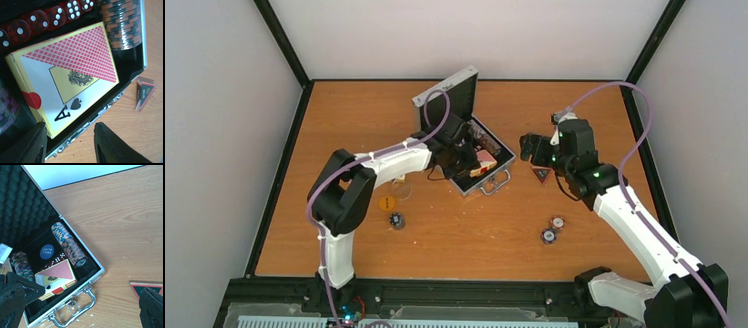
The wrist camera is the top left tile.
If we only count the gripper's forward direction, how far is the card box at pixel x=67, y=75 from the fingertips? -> Around 0.027 metres to go.
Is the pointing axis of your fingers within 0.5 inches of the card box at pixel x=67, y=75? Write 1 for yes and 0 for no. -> 0
